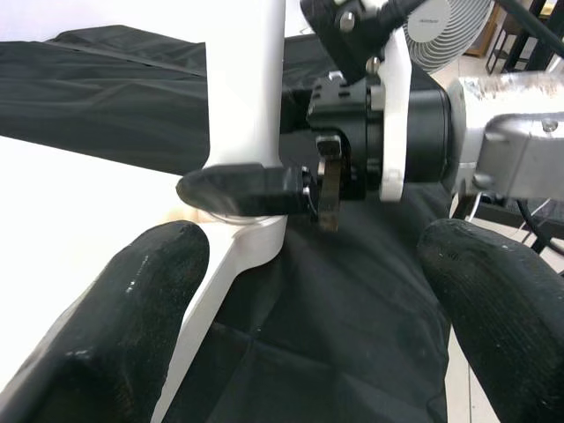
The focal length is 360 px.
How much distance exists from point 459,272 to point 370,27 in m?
0.089

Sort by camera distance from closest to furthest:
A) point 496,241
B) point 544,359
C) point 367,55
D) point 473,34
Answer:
point 544,359 → point 496,241 → point 367,55 → point 473,34

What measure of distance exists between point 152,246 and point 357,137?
0.319 feet

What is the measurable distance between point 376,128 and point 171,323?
10.8 centimetres

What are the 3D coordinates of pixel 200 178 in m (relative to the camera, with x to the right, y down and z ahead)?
(-0.037, -0.014, 0.155)

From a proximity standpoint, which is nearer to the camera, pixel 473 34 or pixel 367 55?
pixel 367 55

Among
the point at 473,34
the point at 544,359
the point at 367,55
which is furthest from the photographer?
the point at 473,34

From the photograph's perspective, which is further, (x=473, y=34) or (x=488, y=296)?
(x=473, y=34)

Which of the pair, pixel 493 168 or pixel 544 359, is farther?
pixel 493 168

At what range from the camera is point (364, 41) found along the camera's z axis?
126 mm

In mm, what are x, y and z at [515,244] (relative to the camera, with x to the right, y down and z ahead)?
(48, 7, 74)

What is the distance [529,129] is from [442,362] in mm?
104

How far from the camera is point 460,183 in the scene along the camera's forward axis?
0.496 feet

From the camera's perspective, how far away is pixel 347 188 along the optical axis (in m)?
0.160

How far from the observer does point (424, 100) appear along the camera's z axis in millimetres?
151

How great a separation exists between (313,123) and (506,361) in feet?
0.370

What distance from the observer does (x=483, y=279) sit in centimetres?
7.2

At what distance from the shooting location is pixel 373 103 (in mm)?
140

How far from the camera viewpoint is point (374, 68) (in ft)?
0.438

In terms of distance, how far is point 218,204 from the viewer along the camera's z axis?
6.11 inches

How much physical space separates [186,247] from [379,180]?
0.308ft

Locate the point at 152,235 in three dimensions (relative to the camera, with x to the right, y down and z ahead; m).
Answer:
(-0.031, 0.006, 0.082)

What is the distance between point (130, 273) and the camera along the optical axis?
0.219ft
